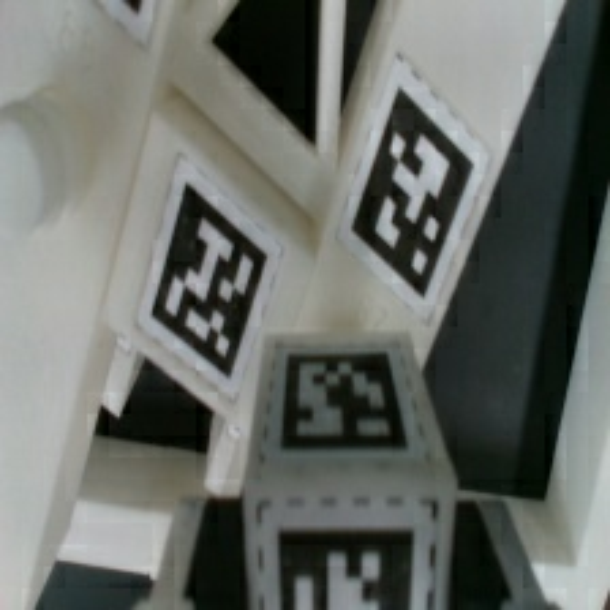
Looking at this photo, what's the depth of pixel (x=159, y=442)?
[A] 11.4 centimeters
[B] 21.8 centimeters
B
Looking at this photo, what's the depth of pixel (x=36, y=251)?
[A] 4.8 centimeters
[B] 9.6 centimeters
B
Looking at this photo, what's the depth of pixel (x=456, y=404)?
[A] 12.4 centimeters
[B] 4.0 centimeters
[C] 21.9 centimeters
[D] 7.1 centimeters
C
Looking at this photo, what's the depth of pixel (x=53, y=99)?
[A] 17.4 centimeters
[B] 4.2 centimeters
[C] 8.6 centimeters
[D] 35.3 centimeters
C
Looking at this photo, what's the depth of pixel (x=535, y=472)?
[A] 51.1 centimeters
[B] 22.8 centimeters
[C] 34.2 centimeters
B
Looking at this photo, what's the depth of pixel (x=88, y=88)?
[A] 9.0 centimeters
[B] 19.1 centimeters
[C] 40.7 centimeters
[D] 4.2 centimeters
A
